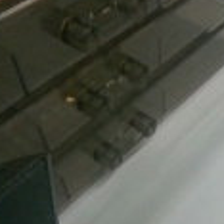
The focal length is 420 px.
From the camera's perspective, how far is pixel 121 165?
8.81 inches

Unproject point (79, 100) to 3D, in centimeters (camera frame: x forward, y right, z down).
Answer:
(18.2, -1.2, -0.4)

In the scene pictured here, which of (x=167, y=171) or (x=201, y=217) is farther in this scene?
(x=167, y=171)

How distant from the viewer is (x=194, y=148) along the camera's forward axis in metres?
0.23

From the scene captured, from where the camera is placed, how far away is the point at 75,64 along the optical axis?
0.559 ft

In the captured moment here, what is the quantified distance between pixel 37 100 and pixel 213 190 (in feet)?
0.32

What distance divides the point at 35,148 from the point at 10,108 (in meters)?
0.02

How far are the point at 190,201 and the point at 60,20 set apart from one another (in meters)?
0.11

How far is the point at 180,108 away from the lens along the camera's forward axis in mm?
248

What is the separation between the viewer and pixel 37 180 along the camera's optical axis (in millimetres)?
83

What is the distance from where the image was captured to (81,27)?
16.4 cm

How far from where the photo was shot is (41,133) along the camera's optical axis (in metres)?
0.17

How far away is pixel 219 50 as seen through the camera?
25.4 centimetres

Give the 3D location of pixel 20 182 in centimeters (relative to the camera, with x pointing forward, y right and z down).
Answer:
(7.9, -1.6, 1.3)

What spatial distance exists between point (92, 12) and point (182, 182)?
0.10 metres
